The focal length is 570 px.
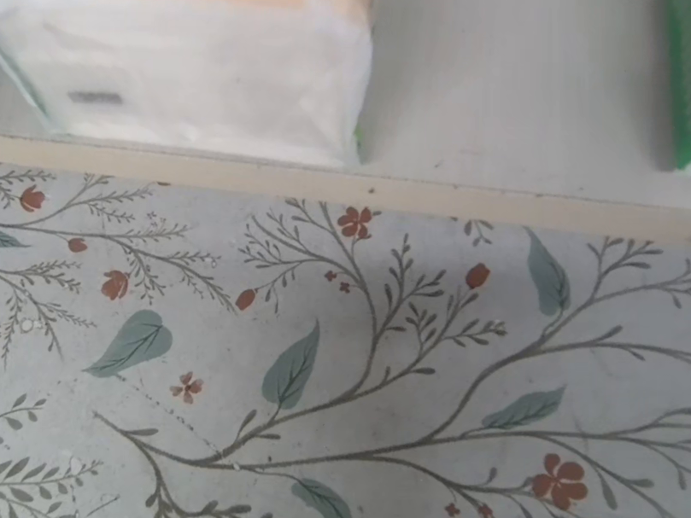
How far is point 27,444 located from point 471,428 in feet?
0.518

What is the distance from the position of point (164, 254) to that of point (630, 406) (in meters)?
0.171

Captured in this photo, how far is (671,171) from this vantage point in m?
0.168

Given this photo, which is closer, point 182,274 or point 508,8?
point 508,8

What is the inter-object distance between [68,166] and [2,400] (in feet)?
0.297

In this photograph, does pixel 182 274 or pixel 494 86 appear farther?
pixel 182 274

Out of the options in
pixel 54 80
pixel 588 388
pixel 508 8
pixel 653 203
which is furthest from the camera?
pixel 588 388

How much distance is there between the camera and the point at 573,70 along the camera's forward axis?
0.180 meters

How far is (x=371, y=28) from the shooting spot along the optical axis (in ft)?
0.382

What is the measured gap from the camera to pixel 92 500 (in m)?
0.184

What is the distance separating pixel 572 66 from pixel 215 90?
0.103 meters

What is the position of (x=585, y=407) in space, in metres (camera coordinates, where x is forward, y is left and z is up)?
(0.210, -0.076, -0.047)

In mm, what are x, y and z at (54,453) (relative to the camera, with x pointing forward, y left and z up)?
(188, 106, -66)

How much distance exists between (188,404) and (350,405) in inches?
2.29

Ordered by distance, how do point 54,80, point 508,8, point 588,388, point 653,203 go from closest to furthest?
point 54,80 → point 653,203 → point 508,8 → point 588,388

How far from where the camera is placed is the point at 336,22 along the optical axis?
0.113 meters

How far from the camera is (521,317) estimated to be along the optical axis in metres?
0.221

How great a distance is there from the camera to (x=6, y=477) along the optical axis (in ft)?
0.601

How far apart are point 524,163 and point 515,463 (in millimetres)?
93

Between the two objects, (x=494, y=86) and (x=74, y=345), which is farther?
(x=74, y=345)

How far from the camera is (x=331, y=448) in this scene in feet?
0.648

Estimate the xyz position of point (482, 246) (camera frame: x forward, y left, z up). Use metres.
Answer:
(0.231, -0.048, 0.004)

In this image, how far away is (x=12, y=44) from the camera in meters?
0.125
